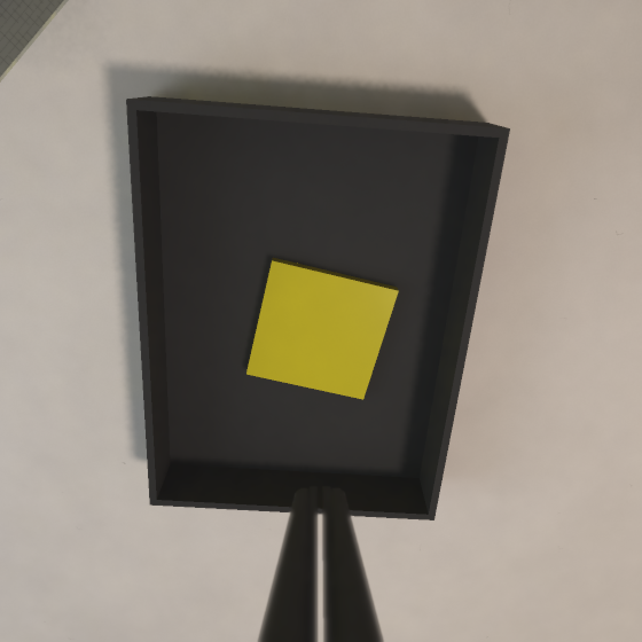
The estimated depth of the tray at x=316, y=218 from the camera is 11.1 inches.
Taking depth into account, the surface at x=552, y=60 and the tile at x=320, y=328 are 6.5 inches apart.
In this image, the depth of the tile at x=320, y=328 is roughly 11.8 inches.
